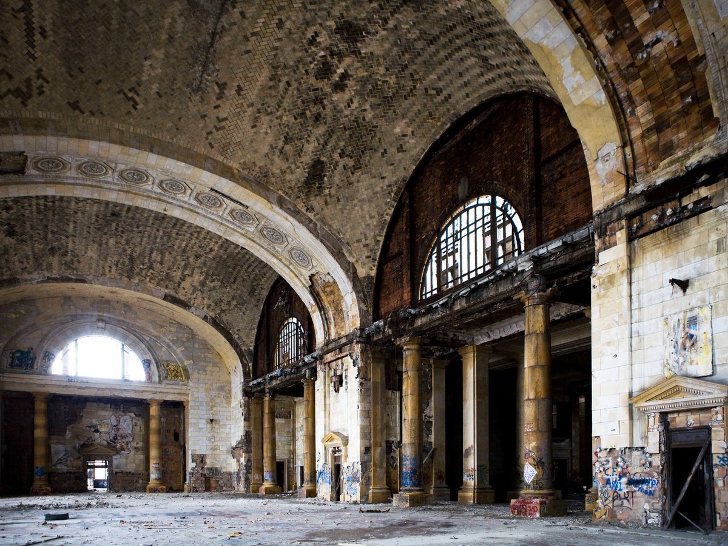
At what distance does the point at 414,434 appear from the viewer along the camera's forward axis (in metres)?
18.5

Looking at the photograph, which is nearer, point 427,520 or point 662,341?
point 662,341

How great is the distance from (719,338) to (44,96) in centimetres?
1515

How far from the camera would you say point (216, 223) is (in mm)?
21859

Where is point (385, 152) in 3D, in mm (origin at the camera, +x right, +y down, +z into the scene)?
(598, -3344, 19453)

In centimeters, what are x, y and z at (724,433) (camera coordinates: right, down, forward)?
(487, 217, 945)

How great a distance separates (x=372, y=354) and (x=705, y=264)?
1193 cm

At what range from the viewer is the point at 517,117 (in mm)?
15680

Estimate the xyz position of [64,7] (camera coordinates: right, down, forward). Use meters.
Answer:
(-6.25, -5.54, 14.62)

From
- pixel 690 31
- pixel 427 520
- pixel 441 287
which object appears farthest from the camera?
pixel 441 287

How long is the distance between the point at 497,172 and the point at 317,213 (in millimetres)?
6437

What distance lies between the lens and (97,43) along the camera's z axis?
15578 millimetres

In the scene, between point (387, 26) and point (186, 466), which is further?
point (186, 466)

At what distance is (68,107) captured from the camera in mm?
17000

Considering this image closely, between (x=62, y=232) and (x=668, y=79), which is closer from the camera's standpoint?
(x=668, y=79)

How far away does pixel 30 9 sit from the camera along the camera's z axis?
14508mm

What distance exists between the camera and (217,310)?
29.5 metres

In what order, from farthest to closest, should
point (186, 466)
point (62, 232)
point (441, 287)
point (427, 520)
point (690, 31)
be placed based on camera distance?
point (186, 466) → point (62, 232) → point (441, 287) → point (427, 520) → point (690, 31)

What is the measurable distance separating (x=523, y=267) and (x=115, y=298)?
2095 cm

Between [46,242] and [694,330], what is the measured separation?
2182 centimetres

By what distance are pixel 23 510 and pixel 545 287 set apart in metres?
13.5

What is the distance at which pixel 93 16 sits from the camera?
1491cm

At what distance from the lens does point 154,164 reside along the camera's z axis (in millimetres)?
18969
